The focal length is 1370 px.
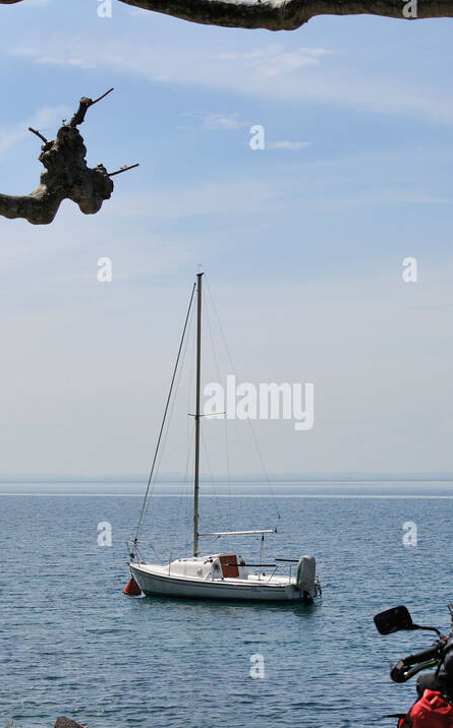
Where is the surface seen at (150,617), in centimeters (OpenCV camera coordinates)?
(-309, 1026, 5486)

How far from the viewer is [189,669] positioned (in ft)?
127

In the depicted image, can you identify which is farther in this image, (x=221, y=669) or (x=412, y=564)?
(x=412, y=564)

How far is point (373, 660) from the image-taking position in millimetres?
39564

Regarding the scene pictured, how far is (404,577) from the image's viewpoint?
69067 mm

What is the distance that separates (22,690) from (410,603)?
24.0m

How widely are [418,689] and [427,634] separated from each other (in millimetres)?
39292

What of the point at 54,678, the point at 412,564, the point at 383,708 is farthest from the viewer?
the point at 412,564

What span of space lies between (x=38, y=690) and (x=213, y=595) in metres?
26.9

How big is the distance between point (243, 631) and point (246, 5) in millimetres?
44365

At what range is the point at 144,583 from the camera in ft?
203

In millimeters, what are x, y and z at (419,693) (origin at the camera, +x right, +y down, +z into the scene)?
(823, 1405, 5737)

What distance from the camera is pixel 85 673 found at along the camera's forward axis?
1446 inches

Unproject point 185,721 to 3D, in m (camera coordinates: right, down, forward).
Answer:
(-0.86, 7.54, 28.50)

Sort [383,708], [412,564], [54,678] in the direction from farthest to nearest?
[412,564]
[54,678]
[383,708]

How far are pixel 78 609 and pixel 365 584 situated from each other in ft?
55.6

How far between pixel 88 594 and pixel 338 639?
2044 cm

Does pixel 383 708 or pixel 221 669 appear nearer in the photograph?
pixel 383 708

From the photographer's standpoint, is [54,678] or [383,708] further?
[54,678]

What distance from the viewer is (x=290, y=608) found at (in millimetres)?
57225

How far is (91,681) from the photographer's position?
35.2m

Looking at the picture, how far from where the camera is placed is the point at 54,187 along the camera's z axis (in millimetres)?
11868

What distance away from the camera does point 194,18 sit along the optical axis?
848 cm
